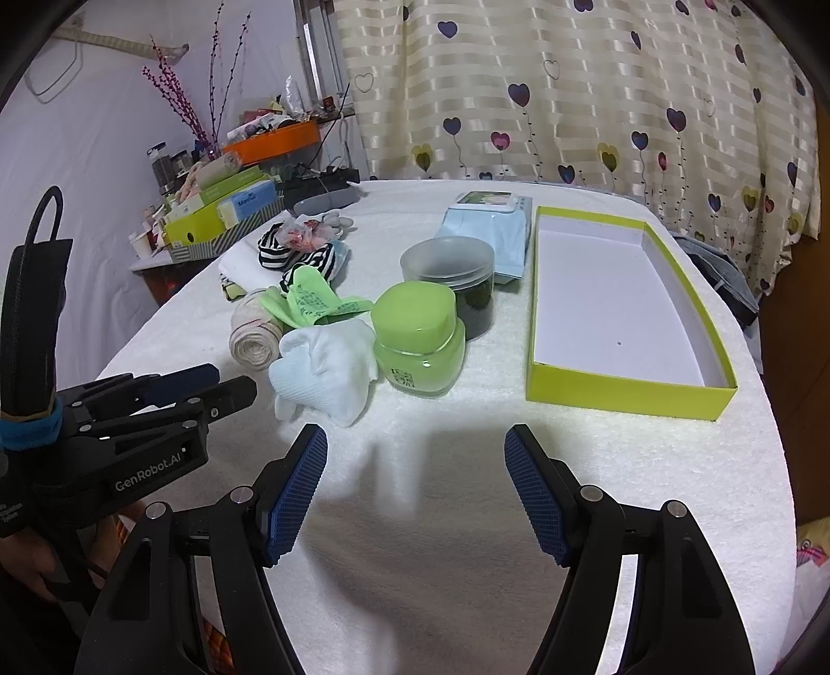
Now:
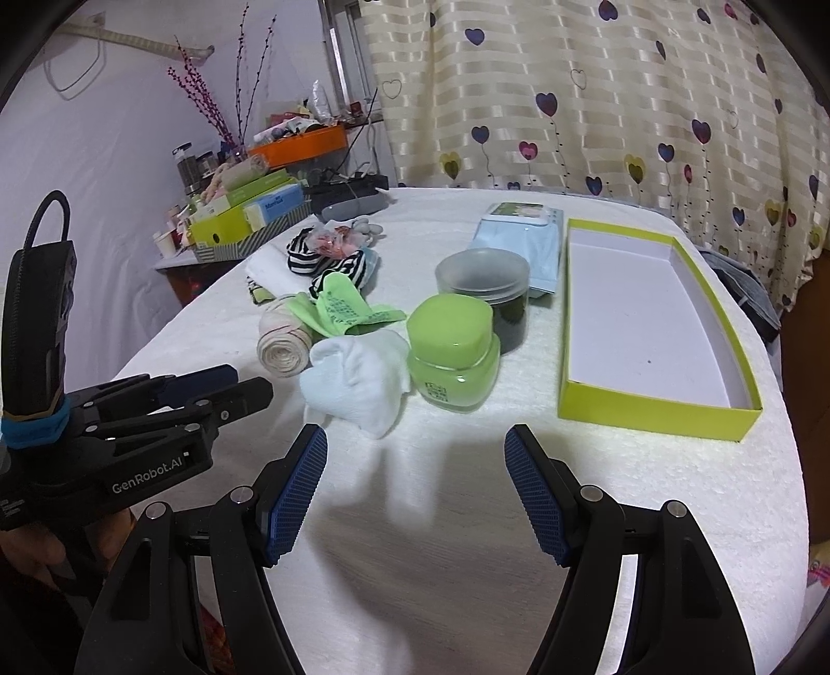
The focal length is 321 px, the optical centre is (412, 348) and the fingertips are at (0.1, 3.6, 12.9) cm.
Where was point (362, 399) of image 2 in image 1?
[330, 388]
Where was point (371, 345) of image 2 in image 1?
[339, 334]
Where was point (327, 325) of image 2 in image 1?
[297, 317]
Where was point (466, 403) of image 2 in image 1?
[433, 388]
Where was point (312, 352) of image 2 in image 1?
[281, 344]
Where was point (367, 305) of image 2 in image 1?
[336, 297]
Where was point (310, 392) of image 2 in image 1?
[280, 383]
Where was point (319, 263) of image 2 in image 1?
[290, 257]
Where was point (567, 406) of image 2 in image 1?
[534, 388]
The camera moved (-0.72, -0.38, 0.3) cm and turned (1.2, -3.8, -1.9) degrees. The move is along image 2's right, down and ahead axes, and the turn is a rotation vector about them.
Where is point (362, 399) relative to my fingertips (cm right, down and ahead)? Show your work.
Match in image 1: (330, 388)
Lens distortion: too large to triangulate
Depth by eye ≈ 18.3 cm
Right of the camera = (x − centre x) × depth ÷ focal length = (362 − 412) × 18.3 ÷ 321 = -2.9 cm
Down from the camera = (y − centre y) × depth ÷ focal length = (399 − 348) × 18.3 ÷ 321 = 2.9 cm
Offset = (right, down, depth) − fingertips = (-2.9, 2.9, 18.3) − (0.1, 3.6, 12.9) = (-3.0, -0.7, 5.4) cm
If I closed now, would that point be between the fingertips? no
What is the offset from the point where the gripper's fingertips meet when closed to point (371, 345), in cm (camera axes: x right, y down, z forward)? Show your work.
Match in image 1: (339, 334)
Lens distortion: too large to triangulate
Depth by eye ≈ 19.3 cm
Right of the camera = (x − centre x) × depth ÷ focal length = (371 − 412) × 19.3 ÷ 321 = -2.5 cm
Down from the camera = (y − centre y) × depth ÷ focal length = (345 − 348) × 19.3 ÷ 321 = -0.2 cm
Offset = (right, down, depth) − fingertips = (-2.5, -0.2, 19.3) − (0.1, 3.6, 12.9) = (-2.6, -3.8, 6.4) cm
If I closed now, would that point be between the fingertips? no
